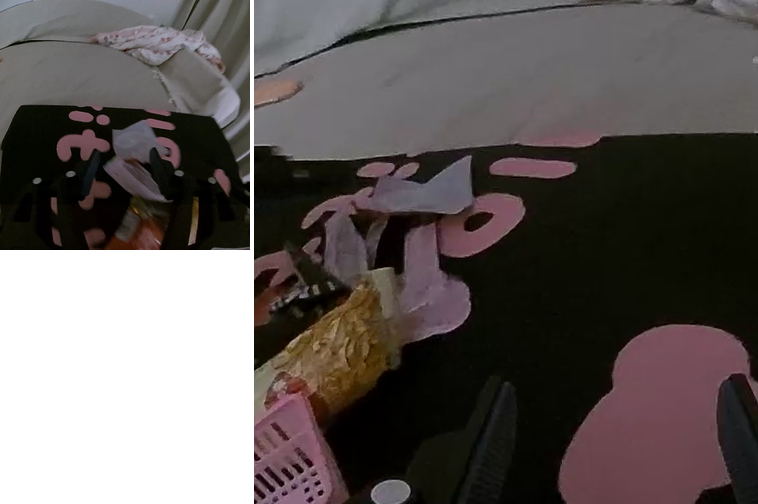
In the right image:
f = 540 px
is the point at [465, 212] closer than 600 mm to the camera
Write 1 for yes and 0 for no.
1
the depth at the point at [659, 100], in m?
0.471 m
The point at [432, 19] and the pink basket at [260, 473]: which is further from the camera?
the point at [432, 19]
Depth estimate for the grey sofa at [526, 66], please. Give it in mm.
609 mm
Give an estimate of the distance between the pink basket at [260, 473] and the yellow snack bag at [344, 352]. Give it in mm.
65 mm
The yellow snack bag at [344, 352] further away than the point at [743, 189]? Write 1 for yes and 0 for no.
0
